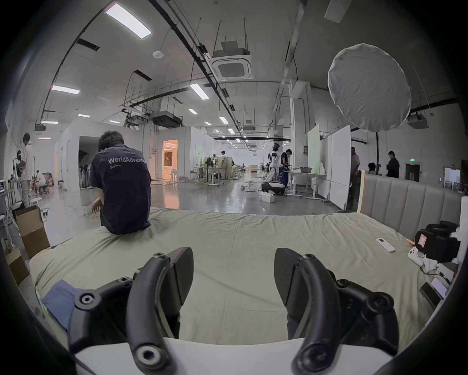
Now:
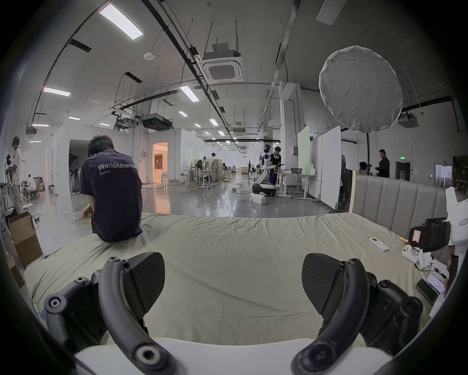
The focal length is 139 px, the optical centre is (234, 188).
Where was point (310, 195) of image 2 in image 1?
[319, 194]
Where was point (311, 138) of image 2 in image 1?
[321, 137]
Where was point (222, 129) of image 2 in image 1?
[232, 127]
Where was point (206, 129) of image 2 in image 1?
[215, 127]
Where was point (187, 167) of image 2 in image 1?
[197, 164]
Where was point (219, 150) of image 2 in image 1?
[229, 148]
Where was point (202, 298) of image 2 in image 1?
[205, 290]
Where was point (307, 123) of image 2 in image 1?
[318, 122]
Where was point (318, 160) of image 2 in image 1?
[328, 159]
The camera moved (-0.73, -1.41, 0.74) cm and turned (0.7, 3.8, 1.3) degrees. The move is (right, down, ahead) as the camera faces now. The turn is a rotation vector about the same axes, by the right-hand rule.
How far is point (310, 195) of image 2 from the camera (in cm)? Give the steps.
Match in image 1: (319, 194)
Lens distortion: too large to triangulate
Depth ≈ 405.4 cm
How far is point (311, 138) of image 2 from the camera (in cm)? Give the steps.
Match in image 1: (321, 137)
Lens distortion: too large to triangulate
Depth ≈ 384.3 cm
